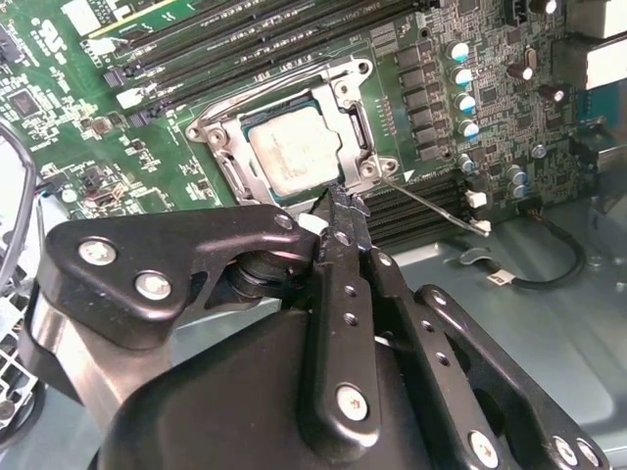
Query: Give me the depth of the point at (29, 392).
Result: 0.241 m, roughly.
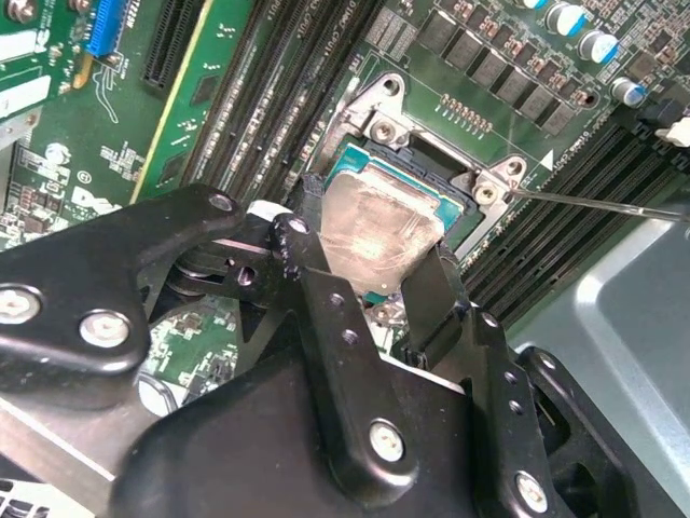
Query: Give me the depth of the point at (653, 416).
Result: 0.143 m, roughly.
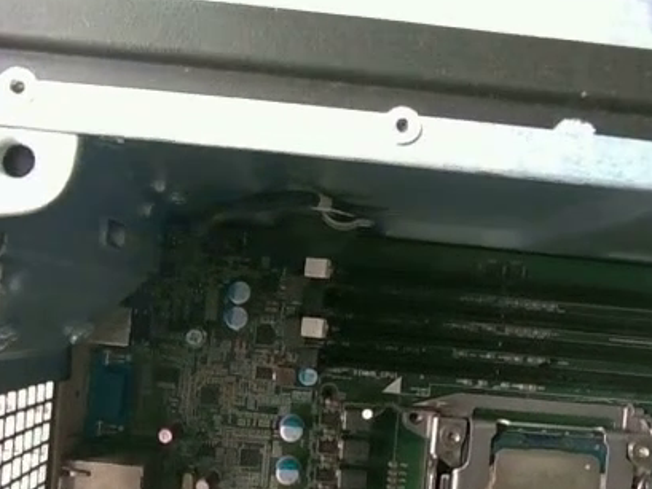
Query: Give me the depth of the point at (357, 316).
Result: 0.228 m, roughly.
